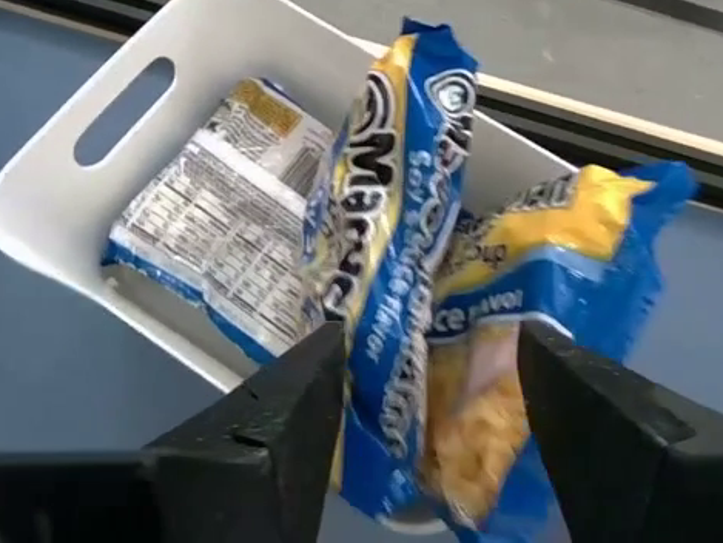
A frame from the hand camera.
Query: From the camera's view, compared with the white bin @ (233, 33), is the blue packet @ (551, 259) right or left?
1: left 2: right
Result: 2: right
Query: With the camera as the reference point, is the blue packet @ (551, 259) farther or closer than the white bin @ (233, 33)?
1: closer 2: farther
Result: 1: closer
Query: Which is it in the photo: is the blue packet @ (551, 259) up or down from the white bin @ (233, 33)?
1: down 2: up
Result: 1: down
